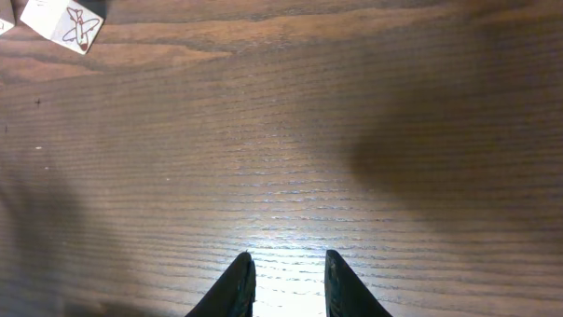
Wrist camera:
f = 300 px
Prompt: Suppose you drive the end effector forward by 30cm. Would you still come up short of the airplane drawing at (84, 27)?
Response: no

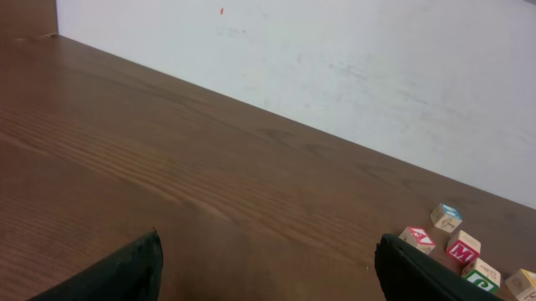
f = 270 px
Prompt: Suppose you drive the end effector forward by 40cm. Would you still come up short of the small alphabet block at (414, 235)?
Response: no

